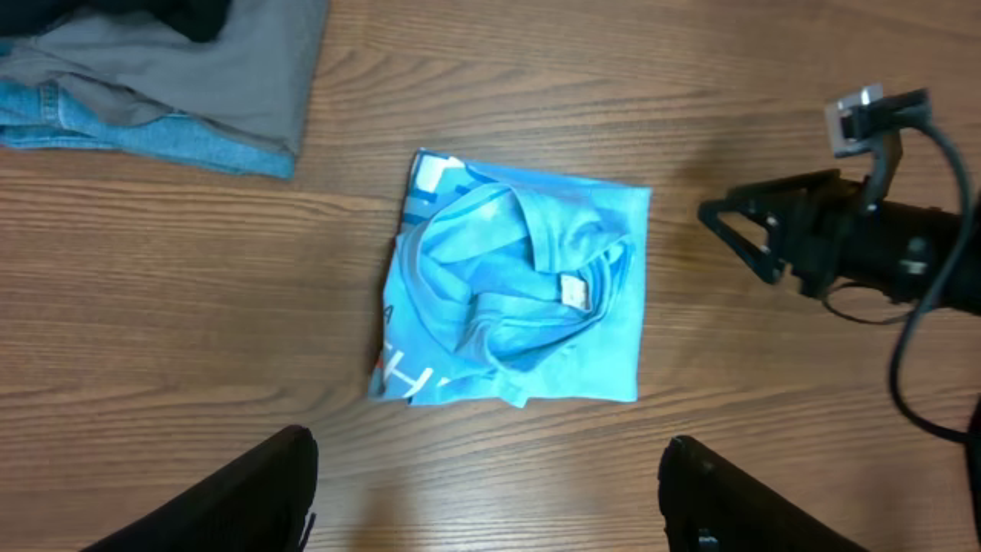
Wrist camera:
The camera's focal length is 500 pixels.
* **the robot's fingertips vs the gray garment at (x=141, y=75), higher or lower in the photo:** lower
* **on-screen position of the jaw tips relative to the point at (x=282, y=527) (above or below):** above
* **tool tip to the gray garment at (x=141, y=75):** 0.365 m
